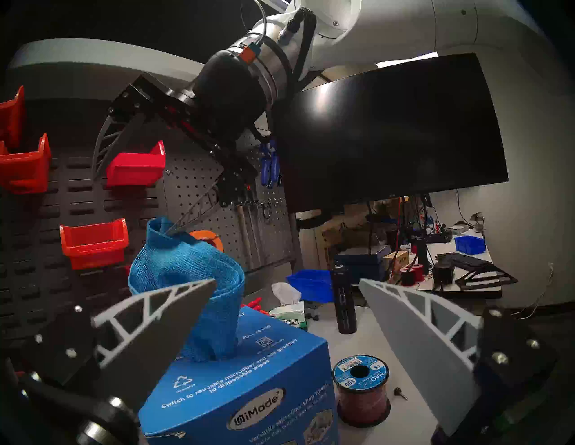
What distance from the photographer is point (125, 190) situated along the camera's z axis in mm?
470

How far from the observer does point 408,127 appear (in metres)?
0.53

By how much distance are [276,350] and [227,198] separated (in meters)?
0.16

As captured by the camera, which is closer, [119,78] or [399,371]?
[399,371]

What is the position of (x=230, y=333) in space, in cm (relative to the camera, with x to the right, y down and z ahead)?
(-5.5, 10.9, 20.6)

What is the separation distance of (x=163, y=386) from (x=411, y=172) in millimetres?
637

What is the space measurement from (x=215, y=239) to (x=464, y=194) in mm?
2120

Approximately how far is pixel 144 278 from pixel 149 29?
2.076 feet

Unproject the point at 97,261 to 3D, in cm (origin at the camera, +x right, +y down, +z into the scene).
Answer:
(-30.5, 6.1, 30.9)

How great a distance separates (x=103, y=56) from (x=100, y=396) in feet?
2.91

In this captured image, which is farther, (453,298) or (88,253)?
(453,298)

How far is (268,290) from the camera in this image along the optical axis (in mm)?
724

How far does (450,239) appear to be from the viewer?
1.48 meters

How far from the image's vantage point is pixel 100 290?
40.7 centimetres

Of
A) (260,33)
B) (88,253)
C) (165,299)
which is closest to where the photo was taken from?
(165,299)

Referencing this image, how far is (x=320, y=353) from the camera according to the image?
213mm

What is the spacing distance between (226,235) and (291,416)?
53.3 cm

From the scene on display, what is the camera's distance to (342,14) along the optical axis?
0.20m

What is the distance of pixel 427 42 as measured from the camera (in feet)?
0.63

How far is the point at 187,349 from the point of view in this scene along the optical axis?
206mm

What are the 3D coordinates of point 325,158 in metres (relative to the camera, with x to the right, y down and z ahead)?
(0.113, -0.186, 0.621)

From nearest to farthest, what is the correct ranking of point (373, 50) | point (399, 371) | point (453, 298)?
1. point (373, 50)
2. point (399, 371)
3. point (453, 298)
